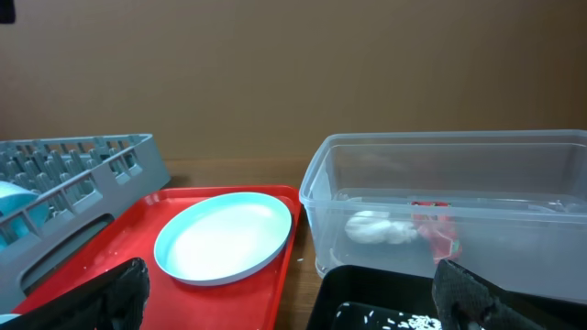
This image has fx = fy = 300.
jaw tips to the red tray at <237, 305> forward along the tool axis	14.7 centimetres
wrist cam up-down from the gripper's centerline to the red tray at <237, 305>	19.1 centimetres down
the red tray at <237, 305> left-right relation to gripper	left
